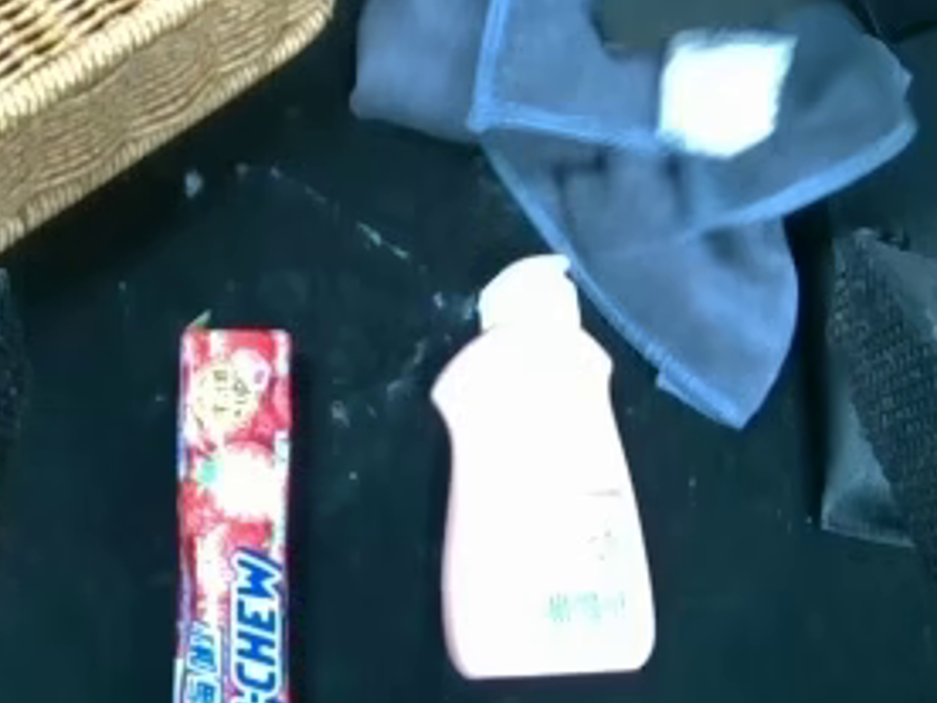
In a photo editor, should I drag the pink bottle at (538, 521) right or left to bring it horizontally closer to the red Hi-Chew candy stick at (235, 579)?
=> Left
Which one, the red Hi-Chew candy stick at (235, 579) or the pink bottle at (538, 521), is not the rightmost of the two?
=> The red Hi-Chew candy stick
